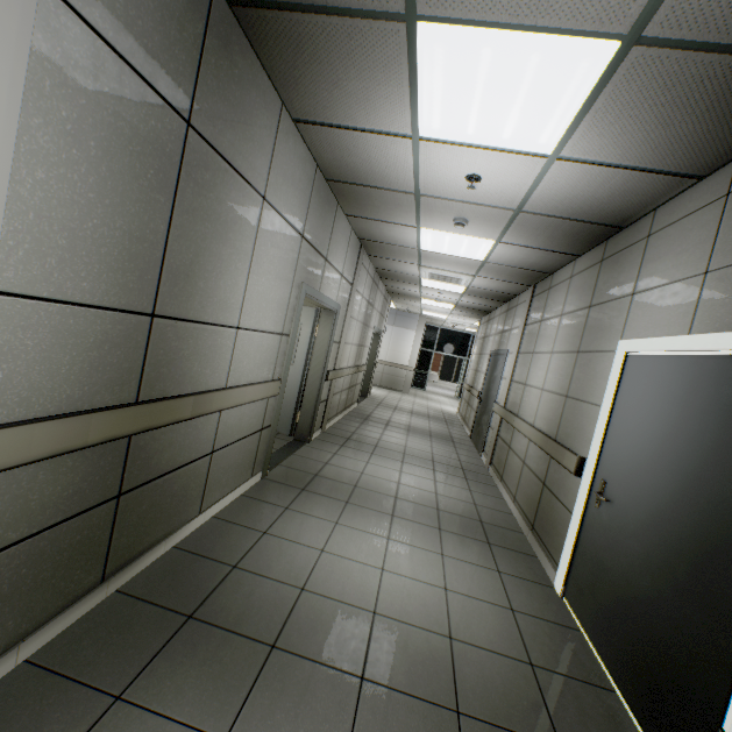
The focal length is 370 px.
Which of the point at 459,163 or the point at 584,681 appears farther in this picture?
the point at 459,163

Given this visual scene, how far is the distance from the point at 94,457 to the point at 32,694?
3.11 feet

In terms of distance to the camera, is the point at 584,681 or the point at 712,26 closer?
the point at 712,26

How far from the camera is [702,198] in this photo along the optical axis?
2521 mm

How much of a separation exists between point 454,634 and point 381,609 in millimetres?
489

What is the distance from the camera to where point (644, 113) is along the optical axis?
2.08m

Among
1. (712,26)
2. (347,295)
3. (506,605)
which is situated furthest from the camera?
(347,295)

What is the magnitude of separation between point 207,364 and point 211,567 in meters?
1.37

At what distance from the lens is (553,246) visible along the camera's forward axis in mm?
4369

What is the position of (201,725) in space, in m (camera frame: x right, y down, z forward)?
(-0.69, 1.50, 1.56)

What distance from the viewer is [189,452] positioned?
2.61m

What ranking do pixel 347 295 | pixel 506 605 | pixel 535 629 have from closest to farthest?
1. pixel 535 629
2. pixel 506 605
3. pixel 347 295

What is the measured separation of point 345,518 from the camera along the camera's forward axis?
362cm

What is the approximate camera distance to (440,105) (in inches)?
93.8

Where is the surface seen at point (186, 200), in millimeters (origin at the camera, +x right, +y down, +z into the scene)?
(-974, -899, 2023)

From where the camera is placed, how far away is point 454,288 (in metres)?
8.13

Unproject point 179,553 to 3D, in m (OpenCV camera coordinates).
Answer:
(-1.30, 1.30, 2.59)

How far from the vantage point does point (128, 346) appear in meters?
1.86

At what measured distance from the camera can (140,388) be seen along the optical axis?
2.00 m

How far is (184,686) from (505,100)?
3501 mm

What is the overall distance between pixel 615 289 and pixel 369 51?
2.87m

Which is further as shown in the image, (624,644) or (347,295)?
(347,295)

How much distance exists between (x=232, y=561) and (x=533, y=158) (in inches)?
143
